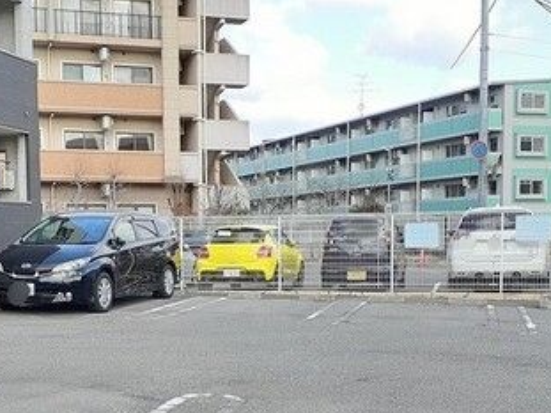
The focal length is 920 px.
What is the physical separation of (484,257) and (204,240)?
6.31m

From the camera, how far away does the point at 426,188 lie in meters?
63.7

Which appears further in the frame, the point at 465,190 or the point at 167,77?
the point at 465,190

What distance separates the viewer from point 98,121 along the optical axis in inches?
1585

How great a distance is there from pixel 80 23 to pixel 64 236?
26038 millimetres

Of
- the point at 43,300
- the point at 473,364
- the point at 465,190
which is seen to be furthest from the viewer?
the point at 465,190

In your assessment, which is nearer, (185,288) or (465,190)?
(185,288)

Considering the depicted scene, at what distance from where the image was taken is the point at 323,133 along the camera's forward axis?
7830 cm

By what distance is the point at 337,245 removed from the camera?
2061cm

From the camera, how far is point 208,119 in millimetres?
42038

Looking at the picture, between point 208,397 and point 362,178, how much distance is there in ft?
207

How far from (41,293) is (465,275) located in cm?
934

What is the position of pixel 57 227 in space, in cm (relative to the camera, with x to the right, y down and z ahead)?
(-389, 37, 1618)

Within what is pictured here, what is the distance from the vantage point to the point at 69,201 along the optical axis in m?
39.0

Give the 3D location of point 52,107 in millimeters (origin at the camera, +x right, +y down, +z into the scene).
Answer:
(-9518, -4230, 38978)

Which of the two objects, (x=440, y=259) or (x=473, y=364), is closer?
(x=473, y=364)

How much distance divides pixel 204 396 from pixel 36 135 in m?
13.6

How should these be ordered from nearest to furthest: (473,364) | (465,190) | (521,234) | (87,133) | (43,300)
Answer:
1. (473,364)
2. (43,300)
3. (521,234)
4. (87,133)
5. (465,190)

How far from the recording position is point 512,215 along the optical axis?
1967cm

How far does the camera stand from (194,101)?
40.9m

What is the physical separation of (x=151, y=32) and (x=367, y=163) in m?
33.0

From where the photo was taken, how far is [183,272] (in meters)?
21.4

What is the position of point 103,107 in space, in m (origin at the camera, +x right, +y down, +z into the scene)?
(-7.45, -4.29, 39.77)
